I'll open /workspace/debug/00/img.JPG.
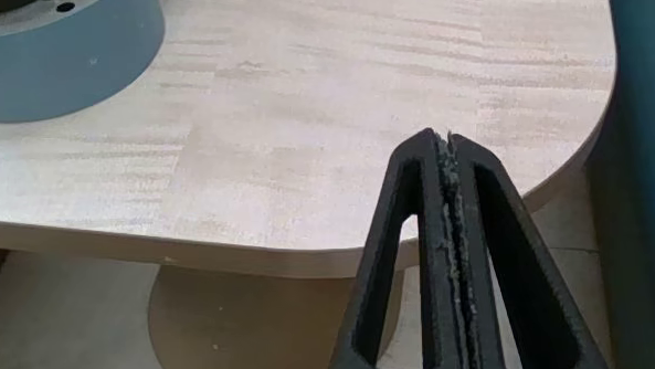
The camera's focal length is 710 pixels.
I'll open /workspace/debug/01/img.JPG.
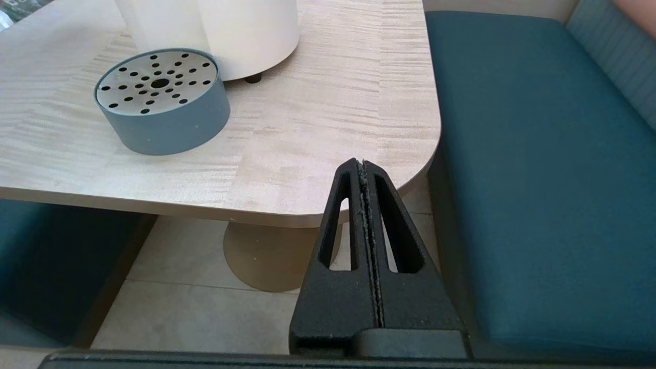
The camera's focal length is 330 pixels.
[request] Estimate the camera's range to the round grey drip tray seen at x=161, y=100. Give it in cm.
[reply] 31.5 cm
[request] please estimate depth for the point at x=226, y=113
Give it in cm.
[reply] 36.2 cm
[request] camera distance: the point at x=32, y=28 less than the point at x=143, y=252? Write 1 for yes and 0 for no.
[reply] 1
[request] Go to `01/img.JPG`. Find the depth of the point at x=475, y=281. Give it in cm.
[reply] 59.0 cm
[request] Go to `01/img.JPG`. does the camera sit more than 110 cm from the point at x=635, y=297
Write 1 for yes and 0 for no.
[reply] 0
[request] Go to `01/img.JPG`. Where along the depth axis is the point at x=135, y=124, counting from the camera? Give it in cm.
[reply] 30.5 cm
